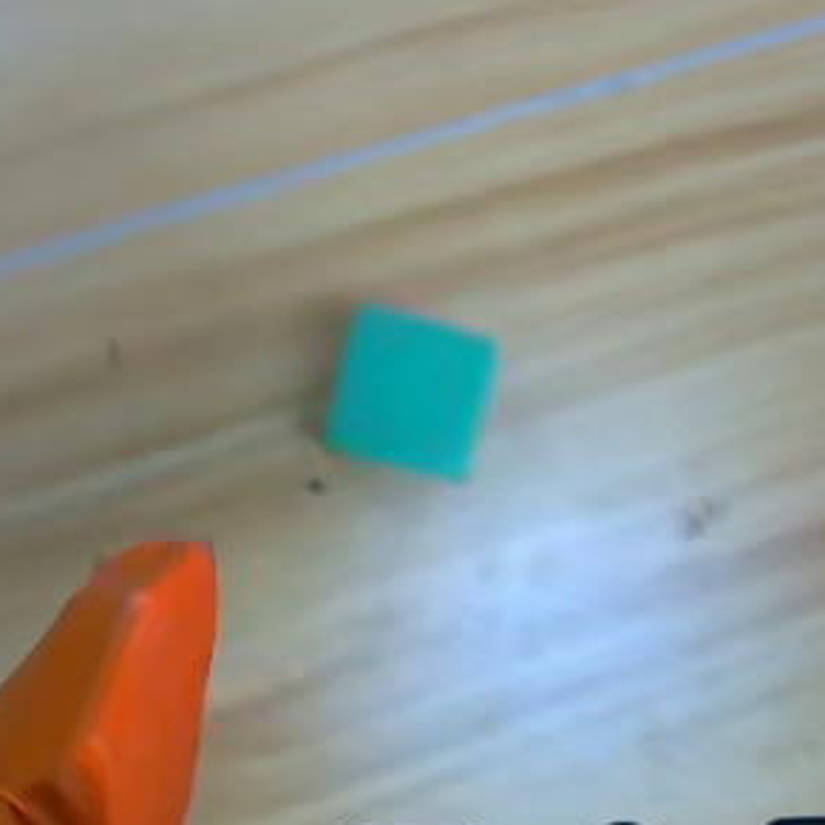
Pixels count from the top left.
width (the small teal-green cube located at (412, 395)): 4 centimetres
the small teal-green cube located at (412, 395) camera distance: 30 centimetres
